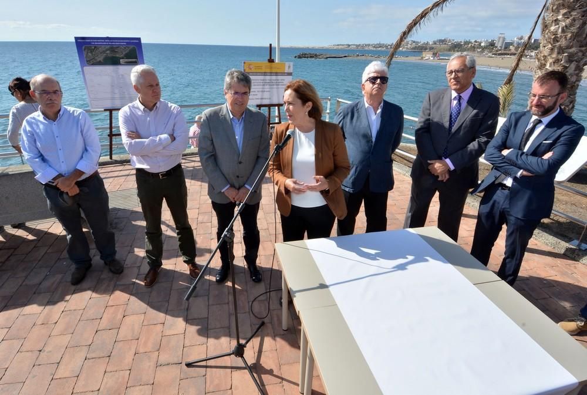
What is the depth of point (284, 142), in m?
1.694
